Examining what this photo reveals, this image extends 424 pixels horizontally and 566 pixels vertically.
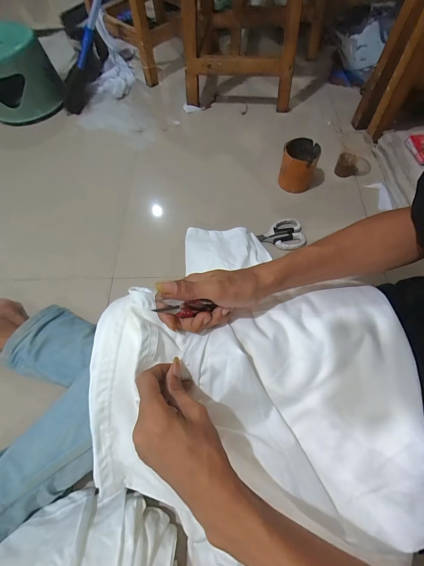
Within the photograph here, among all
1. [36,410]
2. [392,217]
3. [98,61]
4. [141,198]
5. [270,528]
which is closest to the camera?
[270,528]

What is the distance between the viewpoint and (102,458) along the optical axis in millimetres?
321

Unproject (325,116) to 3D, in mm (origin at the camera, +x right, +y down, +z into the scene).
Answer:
(363, -531, 848)

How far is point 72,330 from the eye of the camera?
1.669 ft

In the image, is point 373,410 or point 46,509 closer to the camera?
point 373,410

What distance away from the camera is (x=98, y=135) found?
2.811ft

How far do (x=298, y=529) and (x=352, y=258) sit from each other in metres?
0.279

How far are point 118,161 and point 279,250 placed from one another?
1.915 feet

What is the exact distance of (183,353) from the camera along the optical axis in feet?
1.005

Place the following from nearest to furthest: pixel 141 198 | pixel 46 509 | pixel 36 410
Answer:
pixel 46 509, pixel 36 410, pixel 141 198

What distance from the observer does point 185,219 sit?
0.795 metres

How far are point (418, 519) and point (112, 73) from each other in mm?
1357

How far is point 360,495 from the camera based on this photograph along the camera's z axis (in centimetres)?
29.1

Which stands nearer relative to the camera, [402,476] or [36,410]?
[402,476]

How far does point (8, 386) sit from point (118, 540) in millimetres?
345

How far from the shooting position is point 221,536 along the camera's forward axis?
0.684 feet

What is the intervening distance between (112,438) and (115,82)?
1137mm

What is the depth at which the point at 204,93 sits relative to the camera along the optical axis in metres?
0.894

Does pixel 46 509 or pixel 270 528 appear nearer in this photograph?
pixel 270 528

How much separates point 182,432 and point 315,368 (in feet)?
0.613

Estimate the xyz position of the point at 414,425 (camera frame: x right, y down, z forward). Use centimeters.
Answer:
(21.2, 14.9, 27.9)

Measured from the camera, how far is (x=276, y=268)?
312mm

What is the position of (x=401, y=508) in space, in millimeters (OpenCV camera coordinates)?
(196, 234, 276)
